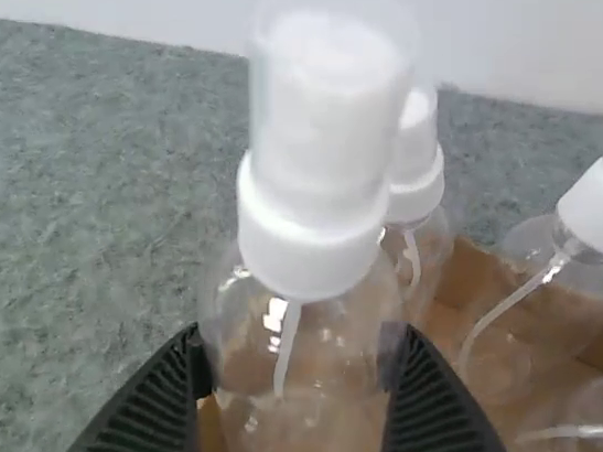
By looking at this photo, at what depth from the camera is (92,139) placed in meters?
0.317

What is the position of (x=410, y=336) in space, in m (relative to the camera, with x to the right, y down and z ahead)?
(0.026, 0.026, 0.116)

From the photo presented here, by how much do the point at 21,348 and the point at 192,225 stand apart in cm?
9.9

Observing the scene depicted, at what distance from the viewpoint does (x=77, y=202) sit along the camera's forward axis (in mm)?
288

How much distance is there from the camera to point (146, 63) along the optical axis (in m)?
0.363

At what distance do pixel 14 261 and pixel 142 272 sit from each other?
69mm

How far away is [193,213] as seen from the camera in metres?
0.280

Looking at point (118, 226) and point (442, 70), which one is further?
point (442, 70)

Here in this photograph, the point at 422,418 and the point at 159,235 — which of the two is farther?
the point at 159,235

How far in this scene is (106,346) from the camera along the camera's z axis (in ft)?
0.777

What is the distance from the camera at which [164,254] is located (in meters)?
0.265

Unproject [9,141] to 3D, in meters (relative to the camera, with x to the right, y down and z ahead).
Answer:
(-0.183, -0.053, 0.321)

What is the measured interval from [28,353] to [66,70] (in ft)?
0.700

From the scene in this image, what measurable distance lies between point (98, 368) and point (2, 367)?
4.4 cm

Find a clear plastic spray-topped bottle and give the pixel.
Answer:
[315, 222]

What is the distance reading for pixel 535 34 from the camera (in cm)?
35.7

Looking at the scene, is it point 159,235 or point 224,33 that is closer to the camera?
point 159,235

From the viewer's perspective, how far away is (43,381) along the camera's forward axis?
0.749ft
